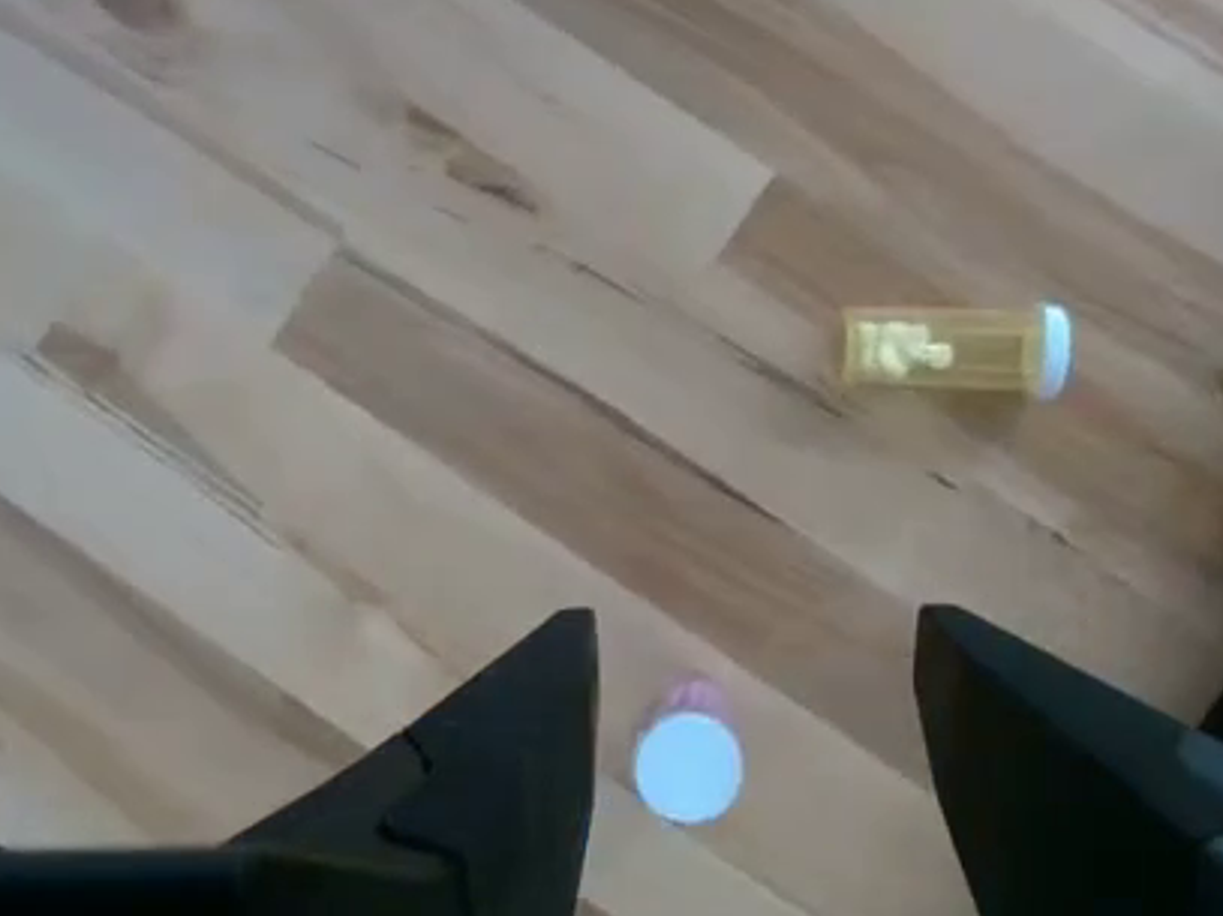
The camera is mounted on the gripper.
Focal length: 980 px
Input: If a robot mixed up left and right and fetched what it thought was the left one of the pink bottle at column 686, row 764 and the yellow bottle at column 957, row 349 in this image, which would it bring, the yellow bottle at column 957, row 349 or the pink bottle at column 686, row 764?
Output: the yellow bottle
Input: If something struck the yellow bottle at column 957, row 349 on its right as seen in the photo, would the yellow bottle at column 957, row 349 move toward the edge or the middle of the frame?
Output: the middle
